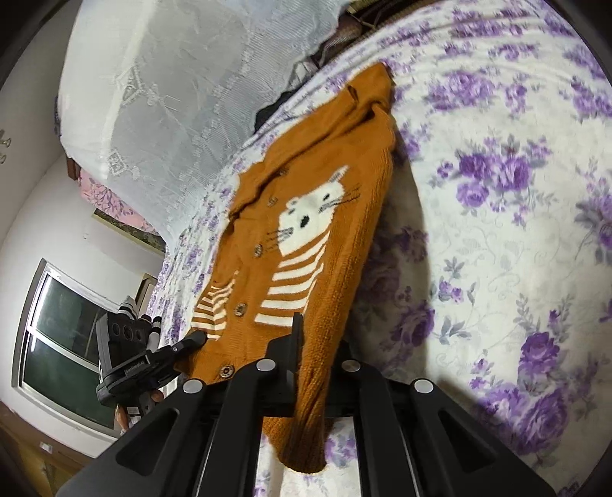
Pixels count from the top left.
Prompt: What's the depth to the spot at pixel (108,270)?
Response: The depth is 1357 mm.

Prompt: Is the spot at pixel (436,342) more in the foreground than the spot at pixel (245,216)?
Response: yep

Prompt: Given the spot at pixel (413,441) and the spot at pixel (359,372), return the one farther from the camera.
Response: The spot at pixel (359,372) is further away.

Prompt: Between the spot at pixel (413,441) and the spot at pixel (359,372), how far is it?
Response: Estimated: 33 mm.

Prompt: Give an estimate of the distance between the spot at pixel (127,260) and the spot at pixel (108,270).
Response: Roughly 184 mm in a straight line.

Prompt: Hey, which is nearer the camera, the spot at pixel (127,260) or the spot at pixel (263,155)?
Response: Going with the spot at pixel (263,155).

Prompt: Could you work out the distance between the spot at pixel (436,342) and the spot at pixel (245,216)?
Response: Somewhere around 289 mm.

